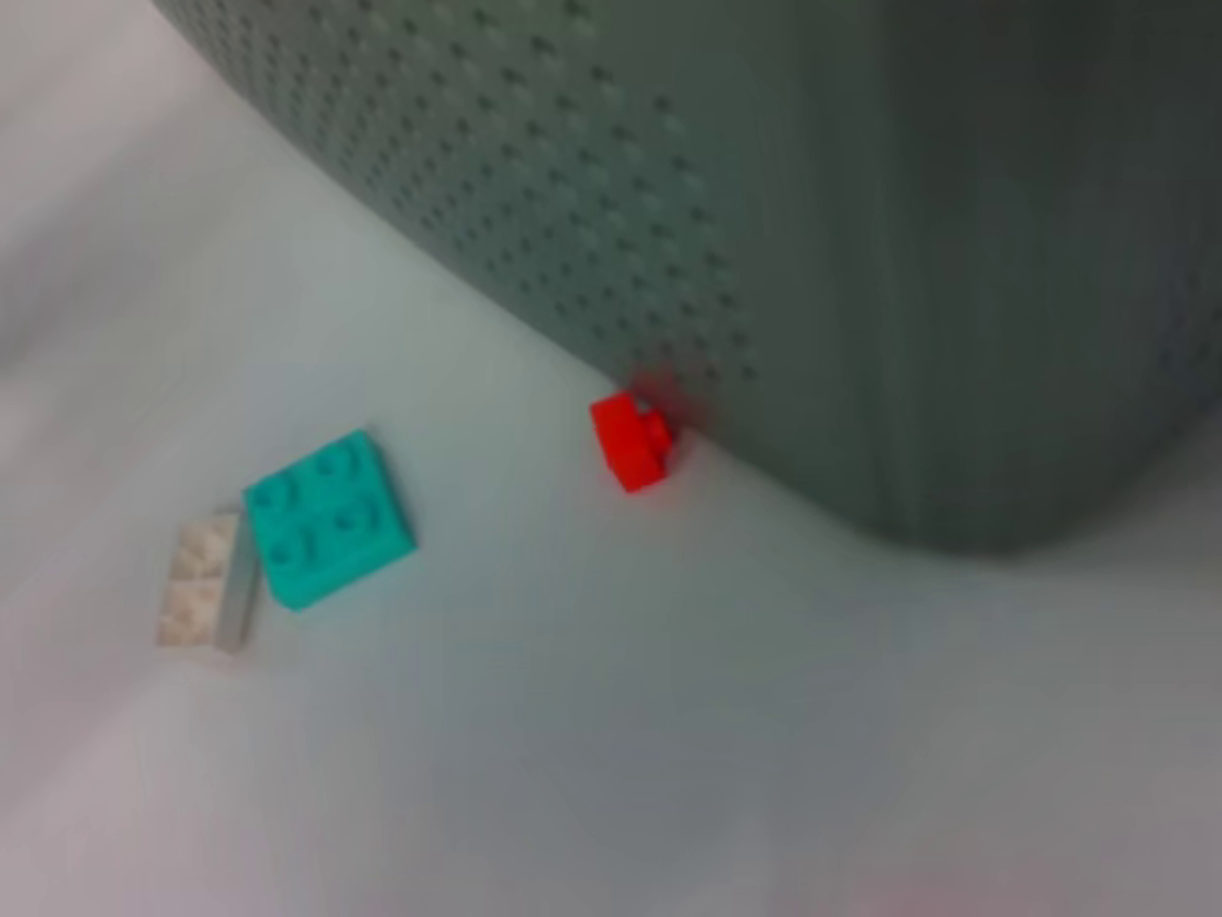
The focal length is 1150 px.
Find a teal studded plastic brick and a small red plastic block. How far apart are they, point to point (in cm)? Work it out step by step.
Teal studded plastic brick: pixel (329, 524), depth ≈ 25.9 cm
Small red plastic block: pixel (634, 438), depth ≈ 24.3 cm
Difference across the image ≈ 7.1 cm
Depth difference = 25.9 - 24.3 = 1.6 cm
Distance = √(difference across the image² + depth difference²) = √(7.1² + 1.6²) = 7.3 cm
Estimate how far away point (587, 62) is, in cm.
13.3
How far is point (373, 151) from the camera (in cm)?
23.2
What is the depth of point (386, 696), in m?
0.248
